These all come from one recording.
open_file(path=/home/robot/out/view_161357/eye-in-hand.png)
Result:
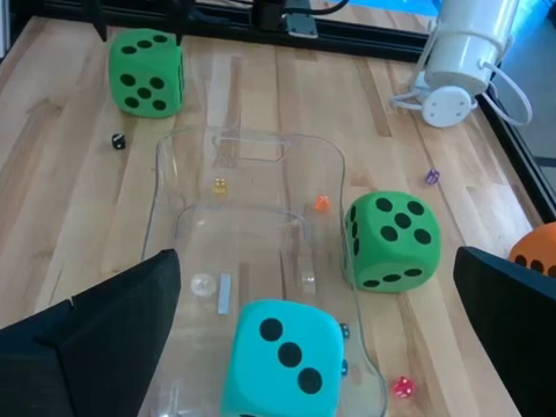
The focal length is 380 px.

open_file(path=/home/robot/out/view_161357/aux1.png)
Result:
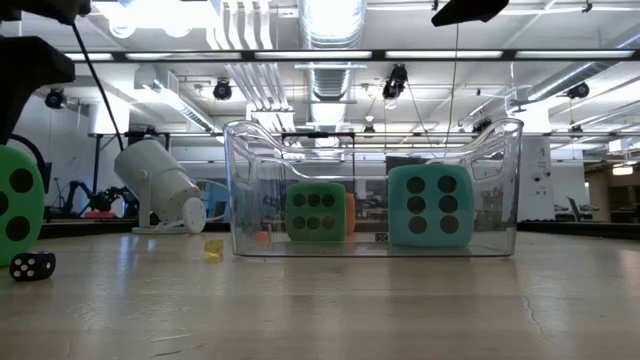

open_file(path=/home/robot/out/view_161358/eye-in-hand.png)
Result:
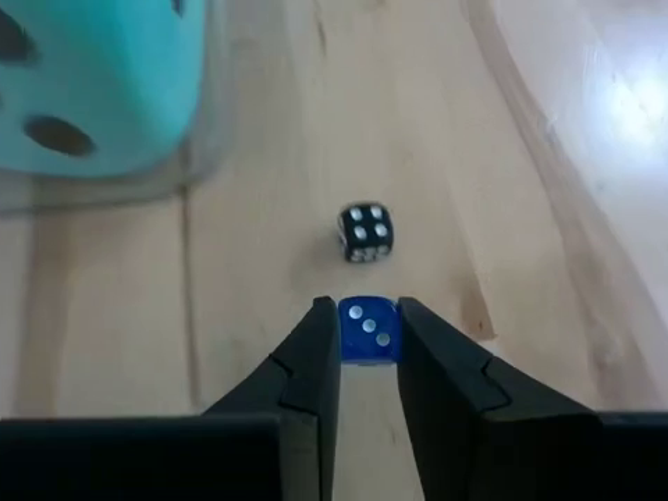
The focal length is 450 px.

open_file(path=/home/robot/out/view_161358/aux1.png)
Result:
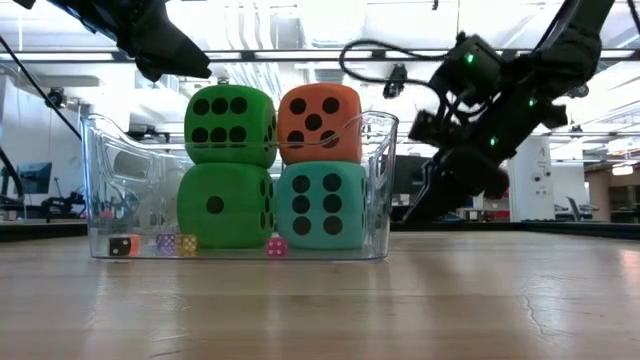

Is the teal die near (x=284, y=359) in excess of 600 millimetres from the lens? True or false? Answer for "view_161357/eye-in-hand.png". false
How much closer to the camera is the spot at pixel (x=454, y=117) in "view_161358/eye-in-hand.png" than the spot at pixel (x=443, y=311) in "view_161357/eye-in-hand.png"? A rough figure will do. 225 millimetres
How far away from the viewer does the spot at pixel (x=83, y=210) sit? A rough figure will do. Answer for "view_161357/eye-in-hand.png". 399 millimetres
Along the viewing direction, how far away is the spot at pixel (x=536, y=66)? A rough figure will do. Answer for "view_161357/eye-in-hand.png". 2661 millimetres
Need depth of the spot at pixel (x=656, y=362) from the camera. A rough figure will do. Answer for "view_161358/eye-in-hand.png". 135 millimetres
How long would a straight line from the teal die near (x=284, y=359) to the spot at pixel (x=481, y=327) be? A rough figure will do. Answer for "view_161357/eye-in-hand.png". 186 millimetres
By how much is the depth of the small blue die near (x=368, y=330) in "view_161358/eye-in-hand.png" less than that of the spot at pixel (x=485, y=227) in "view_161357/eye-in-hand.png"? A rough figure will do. 367 millimetres
